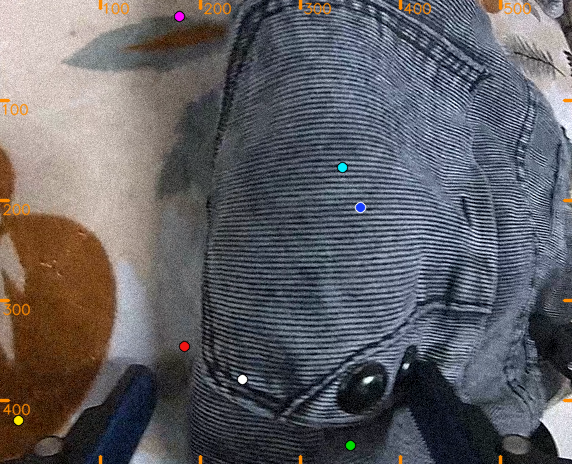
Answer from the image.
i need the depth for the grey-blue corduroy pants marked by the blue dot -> The distance from the camera to the grey-blue corduroy pants marked by the blue dot comes out to 80 mm.
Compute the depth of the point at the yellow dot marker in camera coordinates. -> Measured from the camera, the point at the yellow dot marker is 89 mm away.
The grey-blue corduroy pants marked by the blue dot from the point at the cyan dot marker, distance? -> A straight line from the grey-blue corduroy pants marked by the blue dot to the point at the cyan dot marker would be 10 mm long.
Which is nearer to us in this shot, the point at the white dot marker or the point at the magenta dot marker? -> Measured from the camera, the closer of the point at the white dot marker and the point at the magenta dot marker is the point at the white dot marker.
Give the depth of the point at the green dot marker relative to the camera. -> The point at the green dot marker lies at roughly 91 mm from the camera.
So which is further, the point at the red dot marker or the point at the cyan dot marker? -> Ranking the point at the red dot marker and the point at the cyan dot marker by depth, the farther comes out as the point at the red dot marker.
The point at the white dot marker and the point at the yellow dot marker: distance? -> The distance of the point at the white dot marker from the point at the yellow dot marker is about 82 mm.
